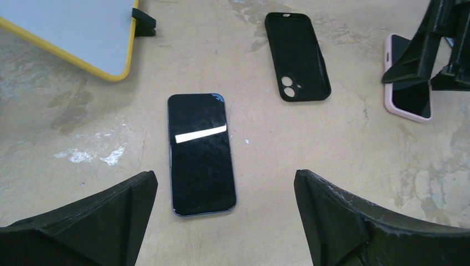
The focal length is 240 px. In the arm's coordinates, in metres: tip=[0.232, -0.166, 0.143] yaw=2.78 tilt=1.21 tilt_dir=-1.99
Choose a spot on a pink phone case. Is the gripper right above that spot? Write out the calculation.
Pink phone case: pixel (391, 107)
Going straight down, the gripper lands at: (211, 198)
Error right in the image ≈ 0.261 m
Error up in the image ≈ 0.138 m
Image right, in the arm's axes = (cos(yaw), sin(yaw)) = (cos(2.78), sin(2.78)) = (-0.935, 0.354)
Image up, in the arm's axes = (-sin(yaw), cos(yaw)) = (-0.354, -0.935)
Move = error right * image right + error up * image up = 0.261 * (-0.935, 0.354) + 0.138 * (-0.354, -0.935) = (-0.293, -0.037) m
Goal = tip + move = (0.232, -0.166) + (-0.293, -0.037) = (-0.061, -0.203) m
Distance to move = sqrt((-0.293)^2 + (-0.037)^2) = 0.295 m
Lined up (within 0.02 m)? 0.295 >= 0.02, so no
